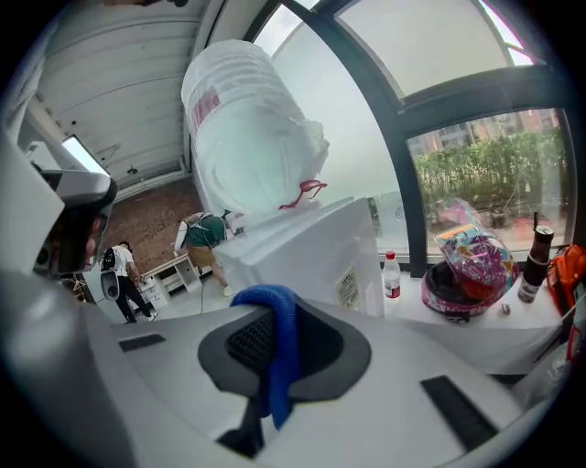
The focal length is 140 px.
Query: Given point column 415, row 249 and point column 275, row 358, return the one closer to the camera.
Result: point column 275, row 358
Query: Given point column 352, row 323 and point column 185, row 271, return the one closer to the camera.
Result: point column 352, row 323
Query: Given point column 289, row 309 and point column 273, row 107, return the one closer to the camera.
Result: point column 289, row 309
